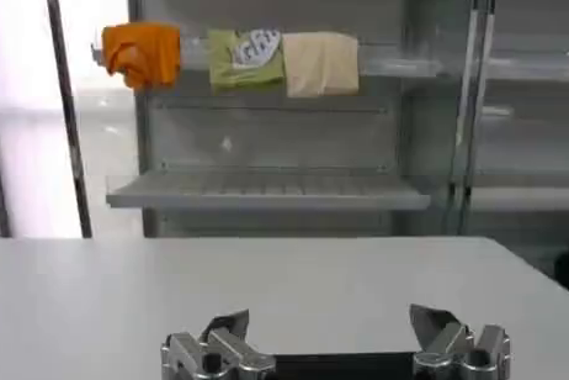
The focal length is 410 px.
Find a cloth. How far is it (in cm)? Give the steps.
Pixel: (141, 45)
Endpoints: (105, 57), (180, 53)
Size in the image = √((180 − 105)² + (57 − 53)²) = 75 px
True size ≈ 18.3 cm
Depth = focal length × true size ÷ size in the image = 410 × 18.3 ÷ 75 = 100.0 cm
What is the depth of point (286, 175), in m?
1.370
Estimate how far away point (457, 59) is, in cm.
101.6
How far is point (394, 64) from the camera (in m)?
1.084
